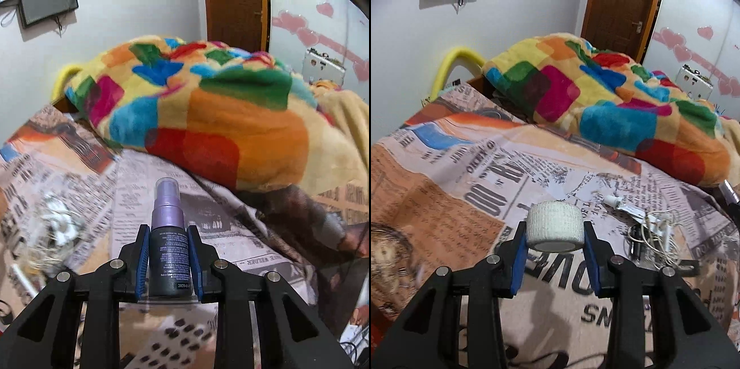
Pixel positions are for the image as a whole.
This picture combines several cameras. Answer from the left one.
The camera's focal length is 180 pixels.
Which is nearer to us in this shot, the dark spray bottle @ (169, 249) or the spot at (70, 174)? the dark spray bottle @ (169, 249)
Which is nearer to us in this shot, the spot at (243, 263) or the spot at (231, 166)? the spot at (243, 263)
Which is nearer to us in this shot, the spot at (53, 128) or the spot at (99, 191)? the spot at (99, 191)
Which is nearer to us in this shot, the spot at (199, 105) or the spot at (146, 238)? the spot at (146, 238)
